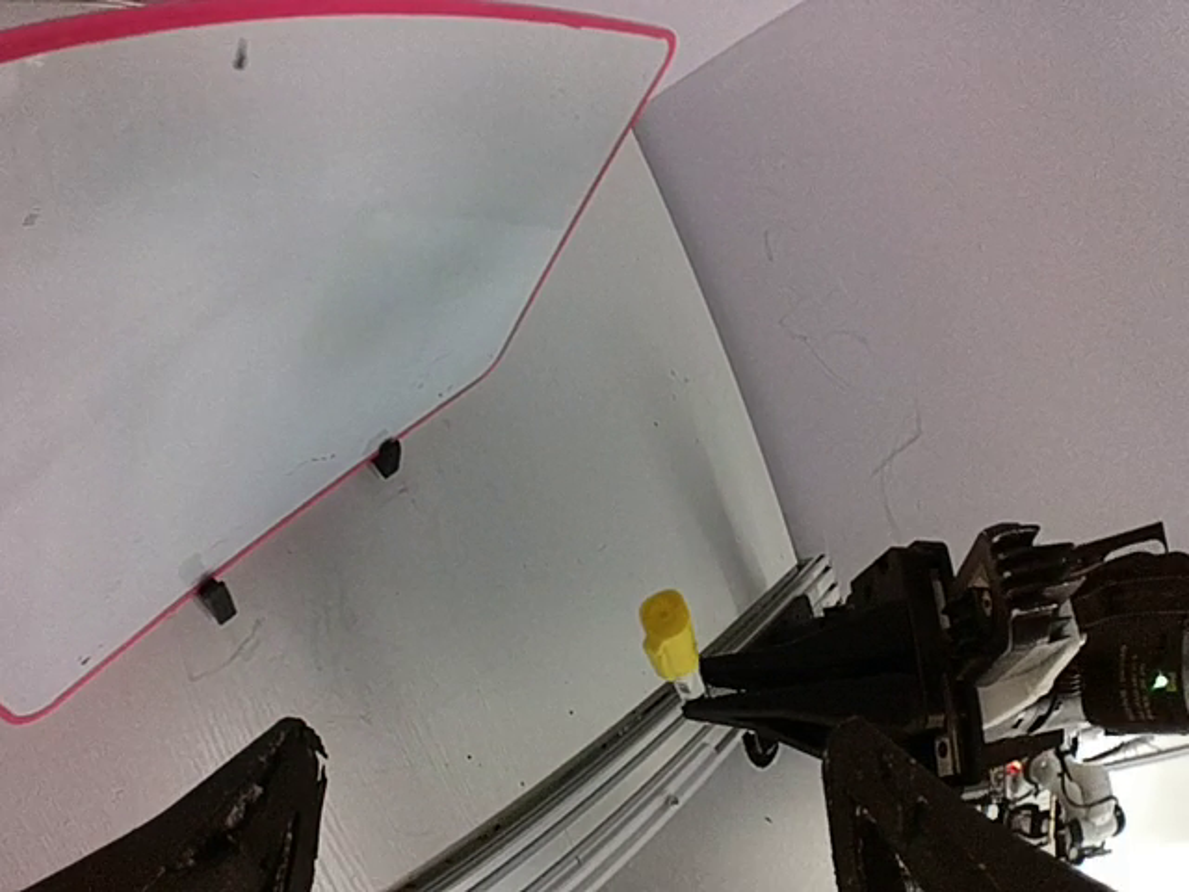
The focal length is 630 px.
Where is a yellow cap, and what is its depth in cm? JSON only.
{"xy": [671, 645], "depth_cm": 14.5}
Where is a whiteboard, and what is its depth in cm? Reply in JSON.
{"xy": [287, 218], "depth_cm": 17.9}
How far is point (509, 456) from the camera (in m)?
0.530
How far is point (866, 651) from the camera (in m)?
0.199
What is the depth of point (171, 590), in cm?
27.9
